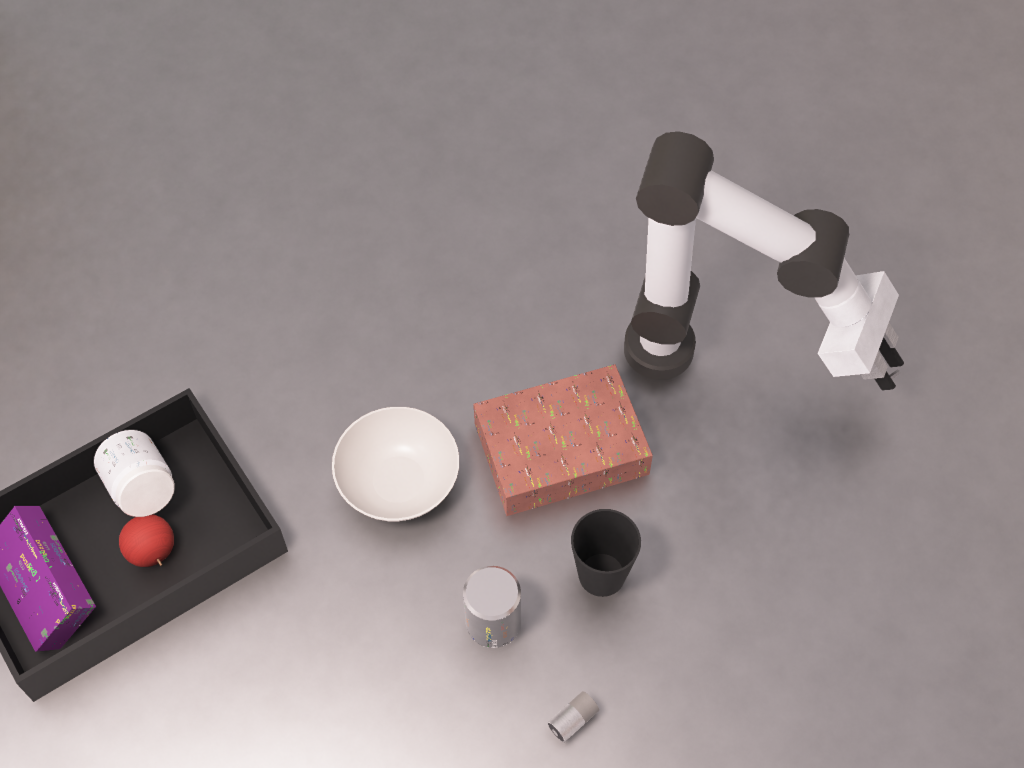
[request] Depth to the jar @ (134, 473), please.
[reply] That's 6.3 feet.
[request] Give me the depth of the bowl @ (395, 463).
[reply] The bowl @ (395, 463) sits about 6.8 feet away.
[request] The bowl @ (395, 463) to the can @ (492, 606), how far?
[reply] Roughly 1.0 feet.
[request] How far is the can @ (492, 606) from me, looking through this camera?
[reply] It's about 6.1 feet away.
